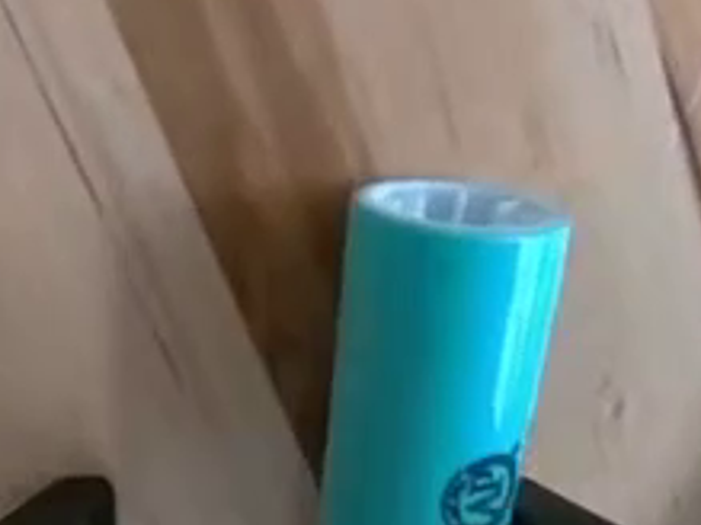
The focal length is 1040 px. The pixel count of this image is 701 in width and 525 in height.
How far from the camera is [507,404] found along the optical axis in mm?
82

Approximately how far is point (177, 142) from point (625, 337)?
0.043 meters

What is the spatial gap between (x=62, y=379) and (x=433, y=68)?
0.132ft

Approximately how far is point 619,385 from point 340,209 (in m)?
0.031

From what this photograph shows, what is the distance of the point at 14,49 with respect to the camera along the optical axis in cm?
7.7

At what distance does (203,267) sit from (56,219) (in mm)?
13

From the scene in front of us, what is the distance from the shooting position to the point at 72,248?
8.4cm

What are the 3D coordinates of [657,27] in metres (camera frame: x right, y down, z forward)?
(0.023, -0.018, 0.086)

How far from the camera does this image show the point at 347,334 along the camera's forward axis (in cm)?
8.3

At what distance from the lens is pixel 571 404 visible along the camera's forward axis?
3.83 inches

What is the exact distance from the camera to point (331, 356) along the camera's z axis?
0.092 metres

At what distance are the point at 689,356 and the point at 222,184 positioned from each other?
0.148 ft

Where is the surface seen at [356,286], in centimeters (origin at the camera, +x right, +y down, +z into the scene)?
(0.0, 0.2, 8.1)

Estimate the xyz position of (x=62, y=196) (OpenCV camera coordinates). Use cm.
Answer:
(-2.3, -0.5, 8.2)

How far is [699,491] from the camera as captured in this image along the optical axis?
10.3 centimetres

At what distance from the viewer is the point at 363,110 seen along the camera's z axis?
0.084 metres

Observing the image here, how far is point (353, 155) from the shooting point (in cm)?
8.5
